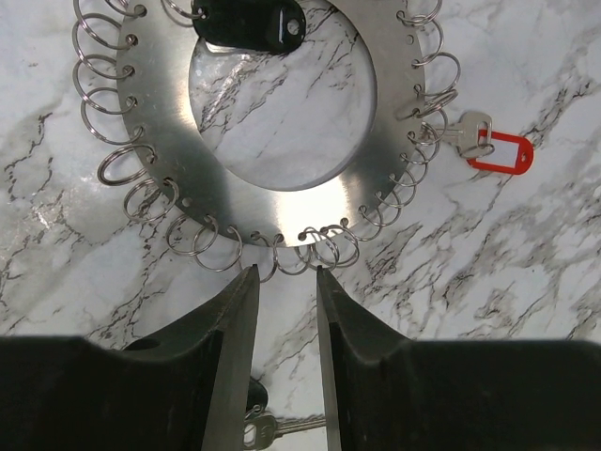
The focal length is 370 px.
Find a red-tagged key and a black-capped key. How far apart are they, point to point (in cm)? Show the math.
Red-tagged key: at (496, 153), depth ≈ 21.0 cm
Black-capped key: at (248, 21), depth ≈ 15.0 cm
Gap across the image ≈ 14.0 cm
Depth gap = 21.0 - 15.0 = 6.0 cm
Distance = √(gap across the image² + depth gap²) = √(14.0² + 6.0²) = 15.2 cm
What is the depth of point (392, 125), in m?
0.183
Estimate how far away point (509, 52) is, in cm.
20.0
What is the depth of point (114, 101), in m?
0.146
